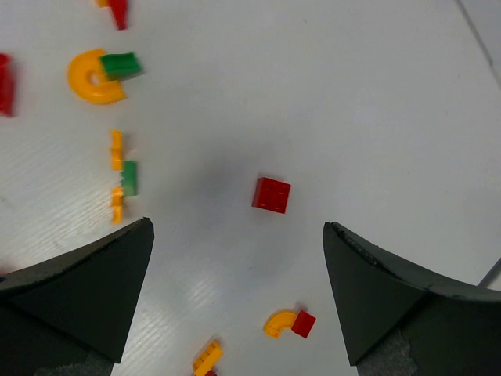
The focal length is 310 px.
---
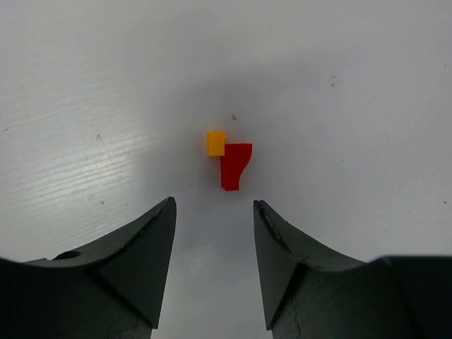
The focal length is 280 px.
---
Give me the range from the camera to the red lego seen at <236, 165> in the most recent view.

7.4 inches

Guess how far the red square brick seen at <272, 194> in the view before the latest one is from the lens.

12.3 inches

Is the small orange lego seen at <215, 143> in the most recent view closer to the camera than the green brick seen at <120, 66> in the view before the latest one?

Yes

